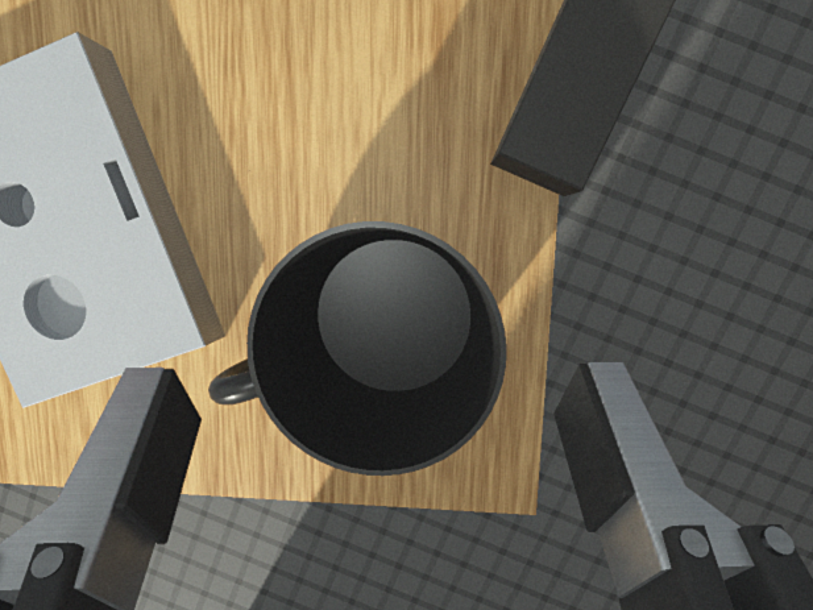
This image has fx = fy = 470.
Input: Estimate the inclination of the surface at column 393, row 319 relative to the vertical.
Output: 90°
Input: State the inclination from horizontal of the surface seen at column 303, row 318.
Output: 83°
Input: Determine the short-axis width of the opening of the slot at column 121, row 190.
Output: 6 mm
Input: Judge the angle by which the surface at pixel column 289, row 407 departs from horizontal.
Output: 90°
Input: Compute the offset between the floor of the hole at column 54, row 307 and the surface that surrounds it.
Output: 7 mm
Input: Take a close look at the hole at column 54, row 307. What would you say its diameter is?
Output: 29 mm
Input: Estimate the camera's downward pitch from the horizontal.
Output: 81°
